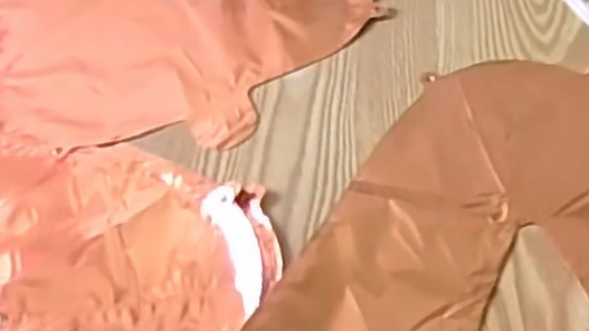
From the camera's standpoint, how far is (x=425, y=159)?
44.1cm

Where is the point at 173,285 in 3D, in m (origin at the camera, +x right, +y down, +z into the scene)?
(-0.064, 0.066, 0.420)

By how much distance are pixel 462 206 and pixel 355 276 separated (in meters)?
0.076

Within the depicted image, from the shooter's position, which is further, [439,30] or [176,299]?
[439,30]

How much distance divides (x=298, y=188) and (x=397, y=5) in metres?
0.176

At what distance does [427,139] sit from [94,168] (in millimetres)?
211

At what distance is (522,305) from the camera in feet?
1.212

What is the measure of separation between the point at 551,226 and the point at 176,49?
11.91 inches

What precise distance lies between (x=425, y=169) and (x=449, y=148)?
2.2cm

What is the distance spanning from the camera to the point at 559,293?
1.208 ft

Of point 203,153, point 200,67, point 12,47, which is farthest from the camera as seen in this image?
point 12,47

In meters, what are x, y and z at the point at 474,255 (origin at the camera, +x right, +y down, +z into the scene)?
(0.101, 0.051, 0.393)

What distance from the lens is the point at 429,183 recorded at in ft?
1.405

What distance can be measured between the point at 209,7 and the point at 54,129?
0.479 ft

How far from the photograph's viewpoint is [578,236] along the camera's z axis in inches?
15.15

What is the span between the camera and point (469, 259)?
39.1cm

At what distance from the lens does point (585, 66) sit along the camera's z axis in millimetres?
463

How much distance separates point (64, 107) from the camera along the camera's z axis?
52.8 cm

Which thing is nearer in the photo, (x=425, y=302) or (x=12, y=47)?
(x=425, y=302)

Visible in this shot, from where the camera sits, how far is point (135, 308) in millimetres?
417

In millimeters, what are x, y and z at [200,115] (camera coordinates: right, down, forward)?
(-60, -34, 501)

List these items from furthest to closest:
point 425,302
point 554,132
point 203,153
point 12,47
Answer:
point 12,47 → point 203,153 → point 554,132 → point 425,302

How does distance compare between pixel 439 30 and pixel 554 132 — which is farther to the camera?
pixel 439 30
